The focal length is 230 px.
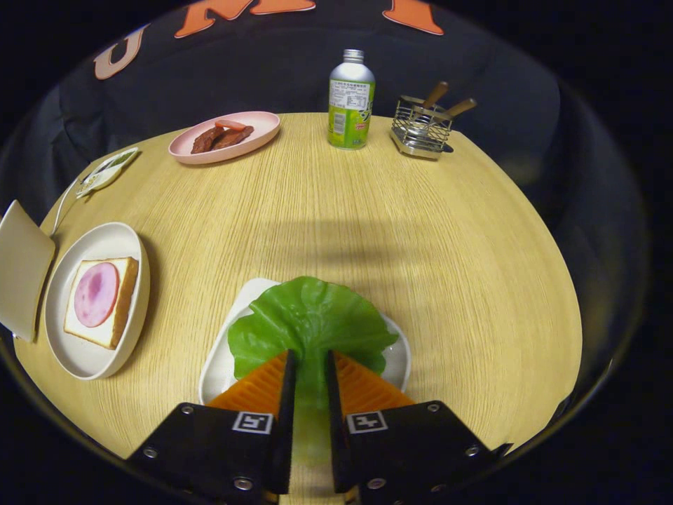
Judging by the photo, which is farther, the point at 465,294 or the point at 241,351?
the point at 465,294

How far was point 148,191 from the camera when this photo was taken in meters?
0.26

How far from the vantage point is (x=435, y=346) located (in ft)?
0.53

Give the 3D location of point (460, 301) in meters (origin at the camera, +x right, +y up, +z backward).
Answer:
(0.117, -0.050, -0.187)

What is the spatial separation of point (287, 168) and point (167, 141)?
37.5 cm

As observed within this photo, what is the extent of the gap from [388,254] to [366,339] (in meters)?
0.10

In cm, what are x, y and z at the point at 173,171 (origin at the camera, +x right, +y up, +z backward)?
(-26.2, 15.9, -28.7)

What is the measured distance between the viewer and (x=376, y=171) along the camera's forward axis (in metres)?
0.29

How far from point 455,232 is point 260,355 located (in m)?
0.24

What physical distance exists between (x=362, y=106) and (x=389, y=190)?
0.474 feet

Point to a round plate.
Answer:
[94,351]

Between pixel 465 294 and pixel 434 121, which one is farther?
pixel 434 121

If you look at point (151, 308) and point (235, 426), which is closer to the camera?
point (235, 426)

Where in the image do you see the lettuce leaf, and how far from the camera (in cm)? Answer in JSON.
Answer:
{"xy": [309, 323], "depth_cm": 14.6}

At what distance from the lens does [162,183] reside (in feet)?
0.88

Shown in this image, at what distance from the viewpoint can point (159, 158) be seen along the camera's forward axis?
317mm

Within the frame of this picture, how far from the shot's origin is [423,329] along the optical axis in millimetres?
170

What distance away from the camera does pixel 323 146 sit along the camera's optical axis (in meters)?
0.33

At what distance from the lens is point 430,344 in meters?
0.16
